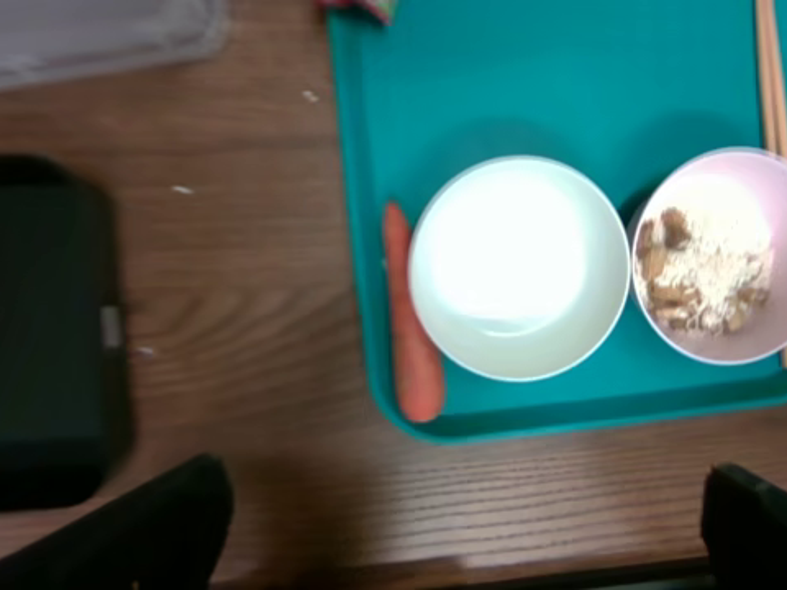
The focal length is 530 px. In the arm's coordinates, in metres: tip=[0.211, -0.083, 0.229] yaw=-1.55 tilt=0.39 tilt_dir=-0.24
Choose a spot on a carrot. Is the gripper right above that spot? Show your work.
Carrot: at (413, 335)
Going straight down, the gripper lands at: (429, 333)
Gap right in the picture ≈ -0.008 m
Gap up in the picture ≈ -0.004 m
Picture right, in the arm's axes = (cos(yaw), sin(yaw)) = (cos(-1.55), sin(-1.55)) = (0.021, -1.000)
Picture up, in the arm's axes = (-sin(yaw), cos(yaw)) = (1.000, 0.021)
Move = gap right × picture right + gap up × picture up = -0.008 × (0.021, -1.000) + (-0.004) × (1.000, 0.021) = (-0.004, 0.008) m
New position = tip + move = (0.211, -0.083) + (-0.004, 0.008) = (0.207, -0.075) m
Distance to move = √((-0.004)² + 0.008²) = 0.009 m
Lined up (within 0.02 m)? 0.009 < 0.02, so yes
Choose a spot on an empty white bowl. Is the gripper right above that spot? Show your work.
Empty white bowl: at (515, 267)
Going straight down, the gripper lands at: (429, 333)
Gap right in the picture ≈ 0.054 m
Gap up in the picture ≈ 0.035 m
Picture right, in the arm's axes = (cos(yaw), sin(yaw)) = (cos(-1.55), sin(-1.55)) = (0.021, -1.000)
Picture up, in the arm's axes = (-sin(yaw), cos(yaw)) = (1.000, 0.021)
Move = gap right × picture right + gap up × picture up = 0.054 × (0.021, -1.000) + 0.035 × (1.000, 0.021) = (0.036, -0.053) m
New position = tip + move = (0.211, -0.083) + (0.036, -0.053) = (0.247, -0.136) m
Distance to move = √(0.036² + (-0.053)²) = 0.064 m
Lined up (within 0.02 m)? 0.064 ≥ 0.02, so no
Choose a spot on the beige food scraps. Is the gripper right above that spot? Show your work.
Beige food scraps: at (700, 269)
Going straight down, the gripper lands at: (429, 333)
Gap right in the picture ≈ 0.160 m
Gap up in the picture ≈ 0.035 m
Picture right, in the arm's axes = (cos(yaw), sin(yaw)) = (cos(-1.55), sin(-1.55)) = (0.021, -1.000)
Picture up, in the arm's axes = (-sin(yaw), cos(yaw)) = (1.000, 0.021)
Move = gap right × picture right + gap up × picture up = 0.160 × (0.021, -1.000) + 0.035 × (1.000, 0.021) = (0.038, -0.159) m
New position = tip + move = (0.211, -0.083) + (0.038, -0.159) = (0.249, -0.242) m
Distance to move = √(0.038² + (-0.159)²) = 0.163 m
Lined up (within 0.02 m)? 0.163 ≥ 0.02, so no
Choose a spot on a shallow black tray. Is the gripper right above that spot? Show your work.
Shallow black tray: at (17, 328)
Going straight down, the gripper lands at: (429, 333)
Gap right in the picture ≈ -0.240 m
Gap up in the picture ≈ -0.003 m
Picture right, in the arm's axes = (cos(yaw), sin(yaw)) = (cos(-1.55), sin(-1.55)) = (0.021, -1.000)
Picture up, in the arm's axes = (-sin(yaw), cos(yaw)) = (1.000, 0.021)
Move = gap right × picture right + gap up × picture up = -0.240 × (0.021, -1.000) + (-0.003) × (1.000, 0.021) = (-0.008, 0.240) m
New position = tip + move = (0.211, -0.083) + (-0.008, 0.240) = (0.203, 0.157) m
Distance to move = √((-0.008)² + 0.240²) = 0.240 m
Lined up (within 0.02 m)? 0.240 ≥ 0.02, so no
